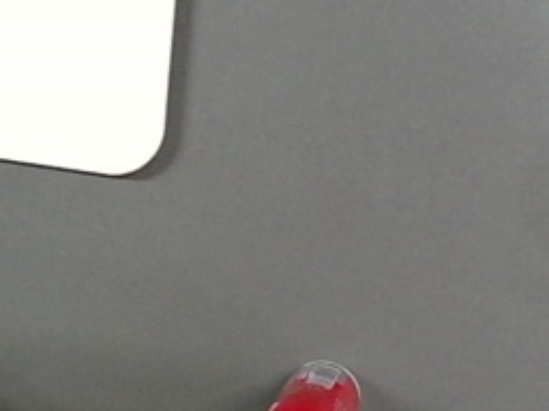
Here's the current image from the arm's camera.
Tell me the distance from the camera to the spot at column 185, row 369. Measure in cm. Answer: 58.3 cm
Compute the norm of the vector from the spot at column 545, row 373 to the spot at column 185, row 369. Measure in cm. Answer: 24.9 cm
Length of the straight line joining the spot at column 427, row 377 and the spot at column 54, row 272 (cm)? Answer: 26.4 cm
Find the depth of the spot at column 54, row 272. Measure in cm. Answer: 59.4 cm
Estimate how far from the lens the spot at column 211, row 232 is. Measure in cm. Answer: 57.2 cm
